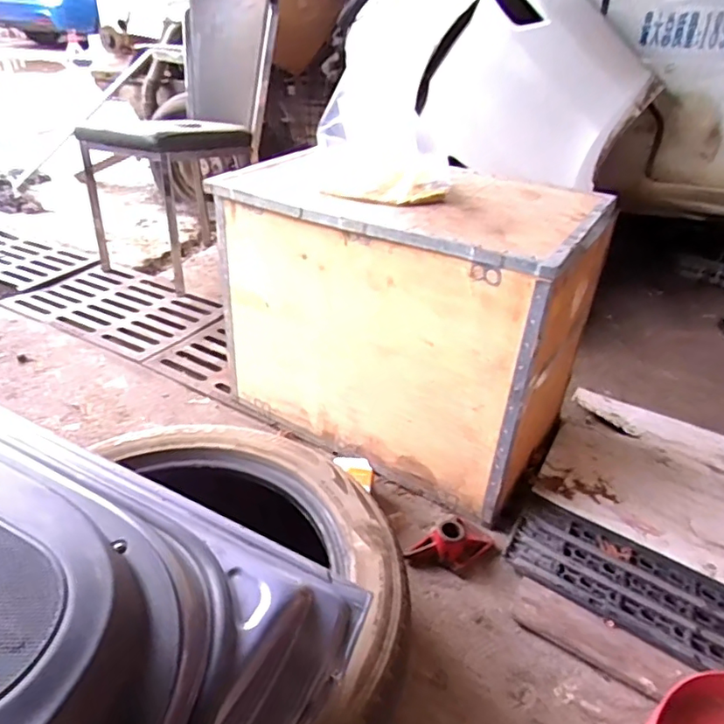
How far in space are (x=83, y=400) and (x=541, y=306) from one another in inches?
42.37

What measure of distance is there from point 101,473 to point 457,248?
22.62 inches

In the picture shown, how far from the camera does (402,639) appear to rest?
67.2 cm

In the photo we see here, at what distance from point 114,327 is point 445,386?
1.12 meters

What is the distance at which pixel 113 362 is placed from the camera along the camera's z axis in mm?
1490

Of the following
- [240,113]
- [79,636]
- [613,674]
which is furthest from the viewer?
[240,113]

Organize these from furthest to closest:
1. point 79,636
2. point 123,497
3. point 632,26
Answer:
point 632,26
point 123,497
point 79,636

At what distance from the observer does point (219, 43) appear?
183.1cm

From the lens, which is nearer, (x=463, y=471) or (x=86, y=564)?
(x=86, y=564)

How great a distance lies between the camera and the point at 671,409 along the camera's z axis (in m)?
1.49

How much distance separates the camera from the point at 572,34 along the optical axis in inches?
56.06

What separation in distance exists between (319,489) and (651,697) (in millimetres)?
562

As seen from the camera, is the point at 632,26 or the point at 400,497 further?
the point at 632,26

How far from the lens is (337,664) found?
575 millimetres

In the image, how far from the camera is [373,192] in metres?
1.02

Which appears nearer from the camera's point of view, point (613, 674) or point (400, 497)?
point (613, 674)

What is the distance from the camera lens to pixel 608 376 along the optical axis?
5.000ft

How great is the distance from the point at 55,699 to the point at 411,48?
5.836 feet

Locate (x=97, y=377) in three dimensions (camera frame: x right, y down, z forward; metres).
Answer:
(-0.661, 0.038, 1.422)

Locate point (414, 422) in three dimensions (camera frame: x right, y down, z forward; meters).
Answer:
(0.101, 0.116, 1.090)

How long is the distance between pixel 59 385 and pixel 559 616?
1.21m

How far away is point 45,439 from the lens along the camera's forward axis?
70.7 centimetres

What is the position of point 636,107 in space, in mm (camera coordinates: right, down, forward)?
(679, -627, 1404)
